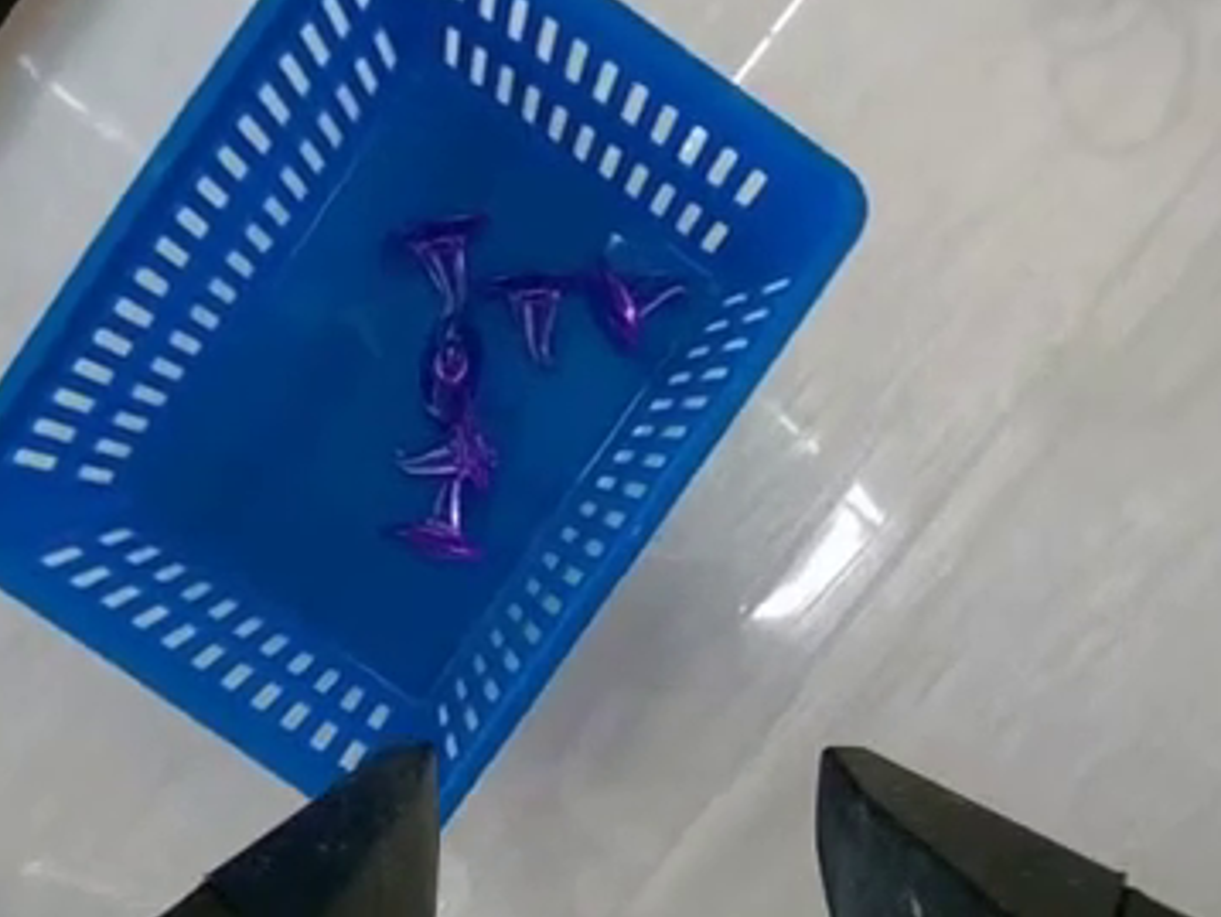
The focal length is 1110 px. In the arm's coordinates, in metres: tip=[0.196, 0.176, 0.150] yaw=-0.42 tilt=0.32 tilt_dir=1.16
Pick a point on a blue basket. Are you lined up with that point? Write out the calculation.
Blue basket: pixel (168, 492)
Where the gripper would land: (579, 665)
Gap right in the image ≈ -0.094 m
Gap up in the image ≈ 0.040 m
Image right, in the arm's axes = (cos(yaw), sin(yaw)) = (cos(-0.42), sin(-0.42)) = (0.913, -0.408)
Image up, in the arm's axes = (-sin(yaw), cos(yaw)) = (0.408, 0.913)
Move = gap right × image right + gap up × image up = -0.094 × (0.913, -0.408) + 0.040 × (0.408, 0.913) = (-0.070, 0.075) m
Goal = tip + move = (0.196, 0.176) + (-0.070, 0.075) = (0.126, 0.251) m
Distance to move = √((-0.070)² + 0.075²) = 0.103 m
Lined up (within 0.02 m)? 0.103 ≥ 0.02, so no
